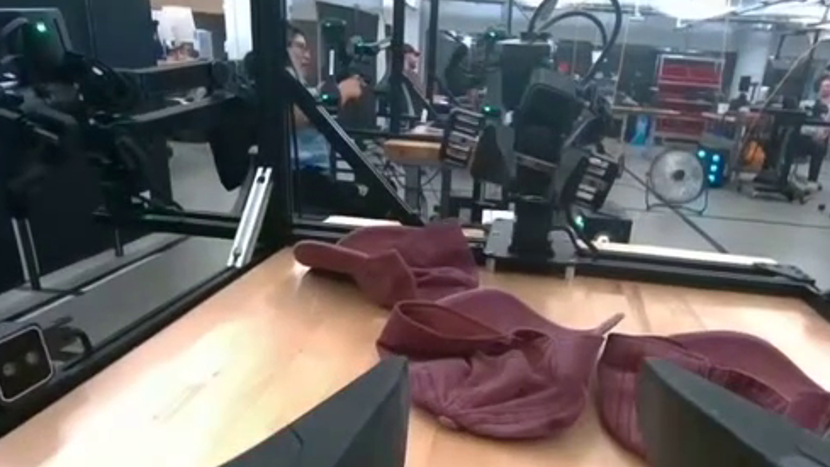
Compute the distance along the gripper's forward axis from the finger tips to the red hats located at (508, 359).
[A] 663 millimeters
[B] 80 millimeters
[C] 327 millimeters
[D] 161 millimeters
C
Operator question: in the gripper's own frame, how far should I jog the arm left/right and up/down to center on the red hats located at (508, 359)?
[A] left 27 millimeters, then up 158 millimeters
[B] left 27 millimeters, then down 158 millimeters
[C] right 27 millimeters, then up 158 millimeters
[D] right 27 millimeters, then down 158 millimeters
D
